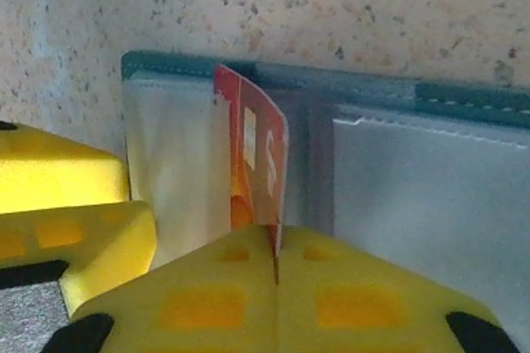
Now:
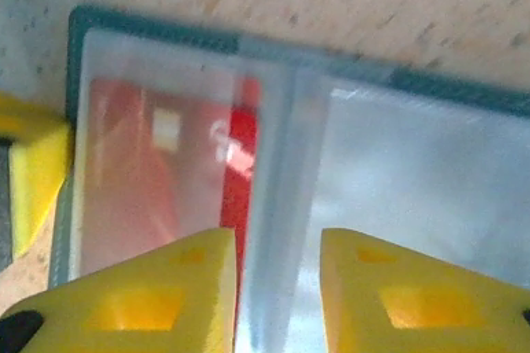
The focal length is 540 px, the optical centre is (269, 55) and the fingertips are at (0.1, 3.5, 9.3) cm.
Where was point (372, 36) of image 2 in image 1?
[437, 66]
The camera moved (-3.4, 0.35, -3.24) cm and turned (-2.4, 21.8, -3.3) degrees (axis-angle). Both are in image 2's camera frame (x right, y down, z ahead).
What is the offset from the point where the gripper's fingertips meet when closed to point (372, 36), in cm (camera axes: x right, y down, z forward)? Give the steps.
In image 1: (437, 66)
Lens distortion: small
Corrected for the turn = (437, 66) rotated by (2.4, -21.8, 3.3) degrees = (226, 47)
Parallax in x = 226 - 372 = -146 px
Pixels from centre = 226 - 269 = -43 px
Depth = (focal length * move right - pixels from centre * move ahead) / parallax = (540 * (-3.4) - (-43) * (-3.24)) / (-146) = (-1836 - 139.32) / (-146) = -1975.32 / (-146) = 13.5 cm
Right of the camera = (x - centre x) * depth / focal length = (372 - 269) * 13.5 / 540 = 2.6 cm
Down from the camera = (y - centre y) * depth / focal length = (36 - 55) * 13.5 / 540 = -0.5 cm
From the fingertips = (right, down, depth) - fingertips = (2.6, -0.5, 13.5) - (0.1, 3.5, 9.3) = (2.5, -4.0, 4.2) cm
Would the fingertips close on that exact spot? no
